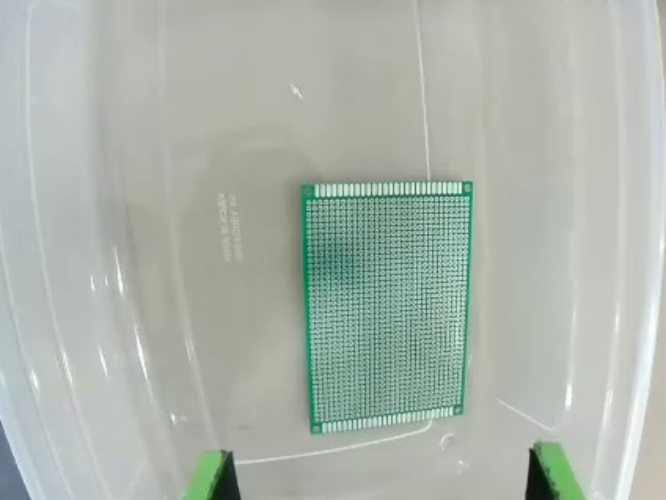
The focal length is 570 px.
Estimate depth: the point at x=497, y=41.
It's roughly 24.6 centimeters from the lens.

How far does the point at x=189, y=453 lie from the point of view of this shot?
Approximately 25.9 centimeters.

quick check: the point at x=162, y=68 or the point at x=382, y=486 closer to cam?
The point at x=162, y=68 is in front.

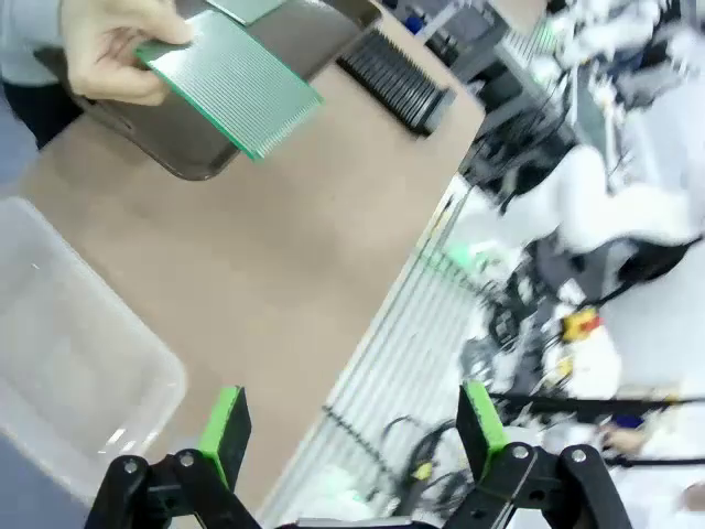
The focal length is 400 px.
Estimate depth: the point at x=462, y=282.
It's roughly 101.6 centimeters from the lens.

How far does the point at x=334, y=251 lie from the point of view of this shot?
Approximately 66.9 centimeters.

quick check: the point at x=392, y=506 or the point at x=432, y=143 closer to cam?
The point at x=392, y=506 is in front.

